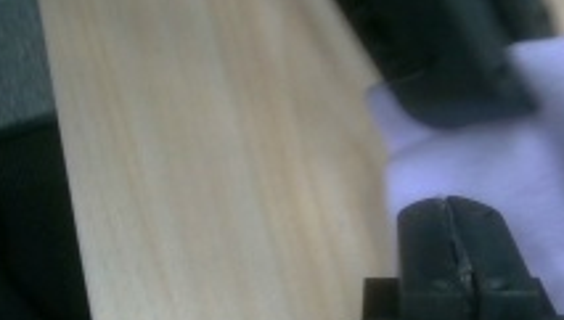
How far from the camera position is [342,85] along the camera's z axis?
14.7 cm

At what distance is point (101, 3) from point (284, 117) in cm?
6.8

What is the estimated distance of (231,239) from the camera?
134 millimetres

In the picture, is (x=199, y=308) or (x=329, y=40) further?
(x=329, y=40)

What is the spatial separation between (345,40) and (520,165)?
0.234ft

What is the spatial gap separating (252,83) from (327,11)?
0.094 feet

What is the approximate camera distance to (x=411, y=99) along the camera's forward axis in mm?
101

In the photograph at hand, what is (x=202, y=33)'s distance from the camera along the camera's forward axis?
0.541ft

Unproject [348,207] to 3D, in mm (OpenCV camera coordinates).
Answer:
(15, 11, 131)

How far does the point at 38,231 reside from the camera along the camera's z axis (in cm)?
29.8

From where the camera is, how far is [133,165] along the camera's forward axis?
0.149 meters

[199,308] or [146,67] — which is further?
[146,67]

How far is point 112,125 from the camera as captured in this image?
0.512ft

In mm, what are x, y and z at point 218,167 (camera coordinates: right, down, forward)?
(-14, 2, 143)

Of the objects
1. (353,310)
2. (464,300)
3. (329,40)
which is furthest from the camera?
(329,40)

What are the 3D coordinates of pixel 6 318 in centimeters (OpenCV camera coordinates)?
(-11.0, 6.5, 25.3)

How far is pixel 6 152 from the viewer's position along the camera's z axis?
0.354 m

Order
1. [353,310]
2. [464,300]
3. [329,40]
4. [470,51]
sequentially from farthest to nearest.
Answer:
[329,40] > [353,310] > [470,51] > [464,300]

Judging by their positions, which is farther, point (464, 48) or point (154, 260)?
point (154, 260)

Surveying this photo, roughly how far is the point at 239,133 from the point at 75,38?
0.058 meters

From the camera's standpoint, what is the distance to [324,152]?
13.9 cm

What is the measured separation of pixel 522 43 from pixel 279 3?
0.266 feet

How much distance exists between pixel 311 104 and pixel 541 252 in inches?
2.88
